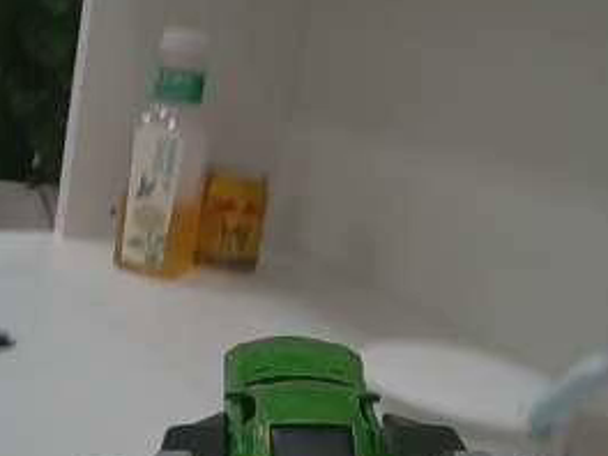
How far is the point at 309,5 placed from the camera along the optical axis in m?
0.927

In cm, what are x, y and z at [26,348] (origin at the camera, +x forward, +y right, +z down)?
(53.0, -16.6, 7.3)

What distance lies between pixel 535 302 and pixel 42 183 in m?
1.831

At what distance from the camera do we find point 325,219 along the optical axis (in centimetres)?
90.6

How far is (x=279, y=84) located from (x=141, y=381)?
0.488 metres

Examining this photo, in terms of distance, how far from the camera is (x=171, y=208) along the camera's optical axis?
0.739 metres

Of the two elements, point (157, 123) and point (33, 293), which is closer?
point (33, 293)

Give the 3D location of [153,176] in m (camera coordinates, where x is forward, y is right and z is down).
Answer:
(0.736, -0.124, -0.042)

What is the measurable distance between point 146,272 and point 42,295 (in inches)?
5.10

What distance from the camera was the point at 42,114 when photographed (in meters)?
2.288

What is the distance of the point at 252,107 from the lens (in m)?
0.920

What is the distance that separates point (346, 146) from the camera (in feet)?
2.899

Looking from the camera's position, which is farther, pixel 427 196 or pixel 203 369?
pixel 427 196

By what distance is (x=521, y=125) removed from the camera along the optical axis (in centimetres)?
72.4

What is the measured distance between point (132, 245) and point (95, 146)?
0.125 m

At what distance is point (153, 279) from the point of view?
2.452 ft

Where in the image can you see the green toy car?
(305,418)
